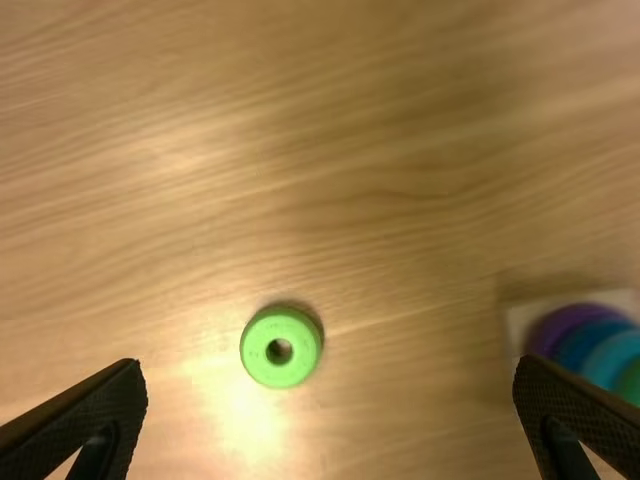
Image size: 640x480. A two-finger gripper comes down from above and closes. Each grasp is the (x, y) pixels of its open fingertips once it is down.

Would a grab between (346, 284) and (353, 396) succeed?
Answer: No

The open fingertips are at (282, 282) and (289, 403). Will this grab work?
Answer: Yes

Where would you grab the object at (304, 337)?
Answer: [[229, 328], [334, 358]]

